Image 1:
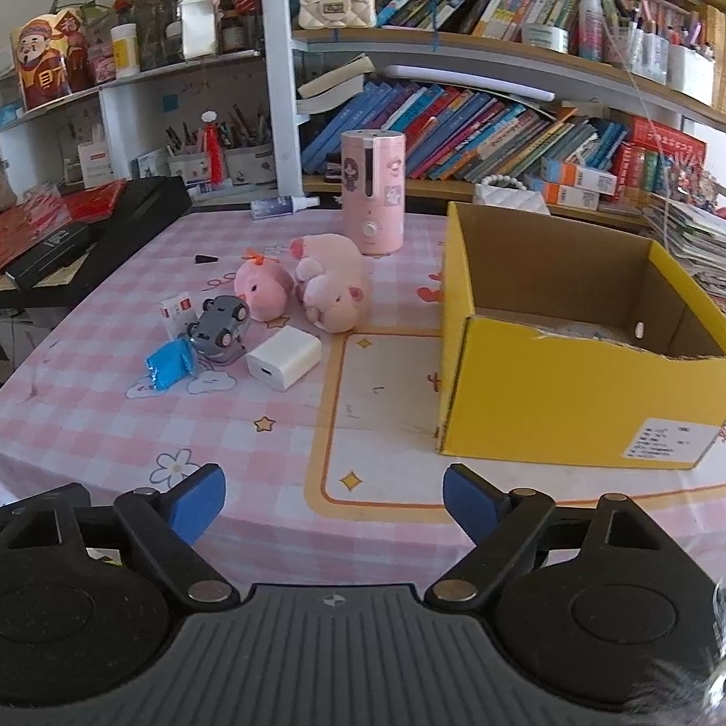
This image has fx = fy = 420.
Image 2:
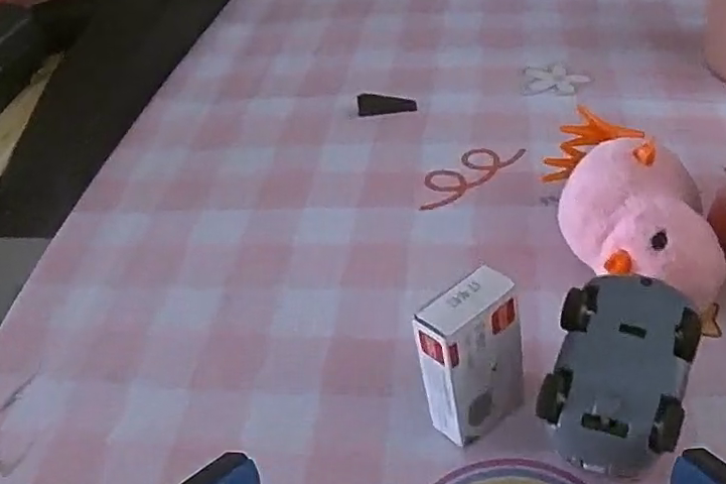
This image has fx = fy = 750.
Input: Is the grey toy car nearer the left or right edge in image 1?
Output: left
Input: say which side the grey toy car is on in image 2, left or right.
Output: right
